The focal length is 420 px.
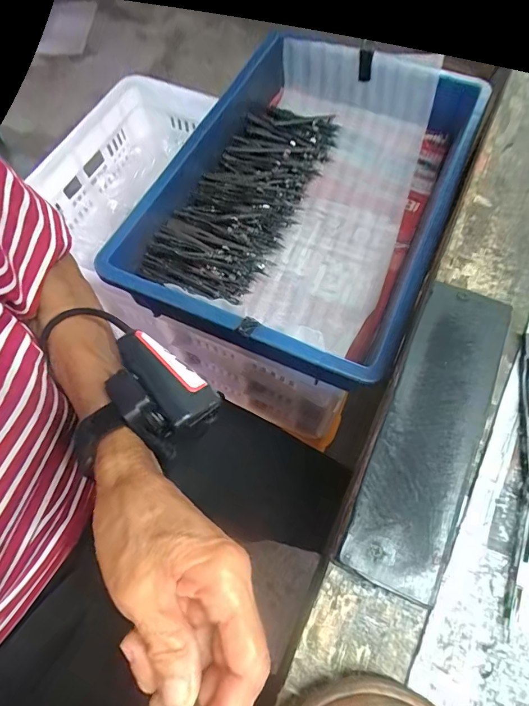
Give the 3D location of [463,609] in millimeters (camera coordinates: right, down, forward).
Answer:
(113, 146, 237)

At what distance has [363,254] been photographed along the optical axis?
1.527ft

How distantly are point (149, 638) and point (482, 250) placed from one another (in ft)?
1.140

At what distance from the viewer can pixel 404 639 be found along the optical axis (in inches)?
9.16

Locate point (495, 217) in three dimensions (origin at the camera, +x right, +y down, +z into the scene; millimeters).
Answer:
(193, -113, 347)

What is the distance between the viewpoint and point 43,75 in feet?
4.139

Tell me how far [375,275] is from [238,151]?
0.223 metres

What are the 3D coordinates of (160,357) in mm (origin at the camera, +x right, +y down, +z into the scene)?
(-59, 2, 236)

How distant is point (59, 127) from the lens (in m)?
1.279

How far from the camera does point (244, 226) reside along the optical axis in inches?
17.00

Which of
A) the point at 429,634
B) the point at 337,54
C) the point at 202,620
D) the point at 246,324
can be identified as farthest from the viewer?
the point at 337,54

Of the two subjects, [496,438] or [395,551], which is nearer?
[395,551]

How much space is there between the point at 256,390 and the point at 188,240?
0.235 meters

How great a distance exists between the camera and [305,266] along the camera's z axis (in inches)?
18.19

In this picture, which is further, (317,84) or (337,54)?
(317,84)

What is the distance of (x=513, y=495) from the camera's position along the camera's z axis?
0.862 feet

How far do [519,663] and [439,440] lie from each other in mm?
123

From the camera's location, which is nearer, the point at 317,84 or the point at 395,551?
the point at 395,551

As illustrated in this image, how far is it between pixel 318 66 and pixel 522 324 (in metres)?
0.415

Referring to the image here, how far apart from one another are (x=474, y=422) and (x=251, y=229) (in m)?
0.279

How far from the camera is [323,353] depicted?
0.349 m

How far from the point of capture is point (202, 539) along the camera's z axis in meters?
0.186

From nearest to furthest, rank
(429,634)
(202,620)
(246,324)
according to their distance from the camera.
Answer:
(202,620) < (429,634) < (246,324)
